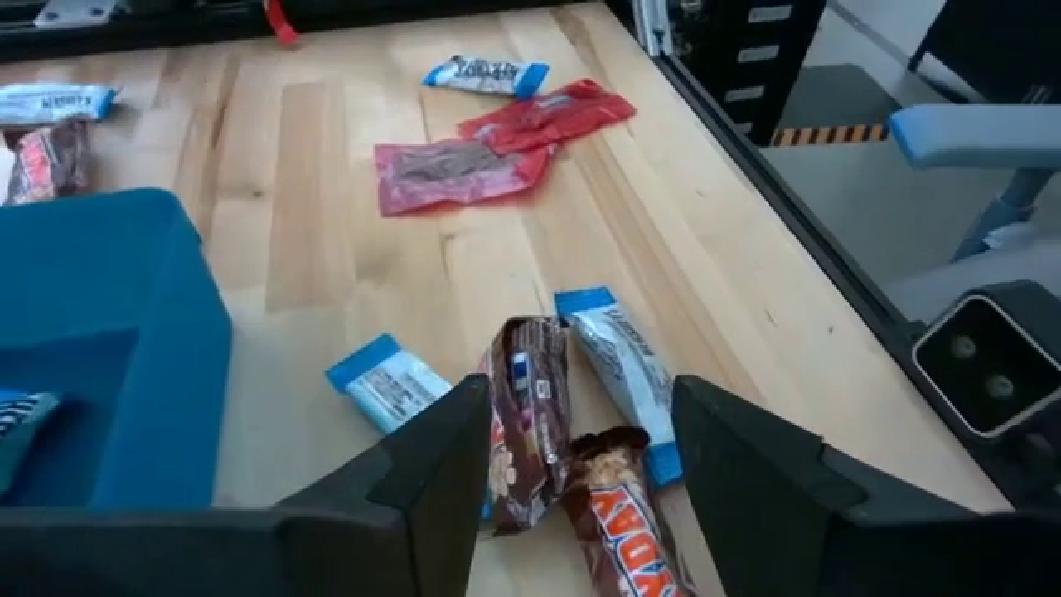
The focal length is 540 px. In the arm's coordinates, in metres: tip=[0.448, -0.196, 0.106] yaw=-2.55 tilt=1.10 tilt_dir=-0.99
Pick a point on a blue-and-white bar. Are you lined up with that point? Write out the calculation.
Blue-and-white bar: at (622, 365)
Going straight down, the gripper lands at: (557, 561)
Gap right in the picture ≈ 0.026 m
Gap up in the picture ≈ 0.064 m
Picture right, in the arm's axes = (cos(yaw), sin(yaw)) = (cos(-2.55), sin(-2.55)) = (-0.830, -0.558)
Picture up, in the arm's axes = (-sin(yaw), cos(yaw)) = (0.558, -0.830)
Move = gap right × picture right + gap up × picture up = 0.026 × (-0.830, -0.558) + 0.064 × (0.558, -0.830) = (0.014, -0.068) m
Goal = tip + move = (0.448, -0.196) + (0.014, -0.068) = (0.462, -0.264) m
Length of the move = √(0.014² + (-0.068)²) = 0.069 m
Lined up (within 0.02 m)? 0.069 ≥ 0.02, so no
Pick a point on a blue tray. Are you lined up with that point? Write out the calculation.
Blue tray: at (115, 332)
Going straight down, the gripper lands at: (557, 561)
Gap right in the picture ≈ -0.200 m
Gap up in the picture ≈ 0.095 m
Picture right, in the arm's axes = (cos(yaw), sin(yaw)) = (cos(-2.55), sin(-2.55)) = (-0.830, -0.558)
Picture up, in the arm's axes = (-sin(yaw), cos(yaw)) = (0.558, -0.830)
Move = gap right × picture right + gap up × picture up = -0.200 × (-0.830, -0.558) + 0.095 × (0.558, -0.830) = (0.219, 0.033) m
Goal = tip + move = (0.448, -0.196) + (0.219, 0.033) = (0.667, -0.163) m
Length of the move = √(0.219² + 0.033²) = 0.221 m
Lined up (within 0.02 m)? 0.221 ≥ 0.02, so no
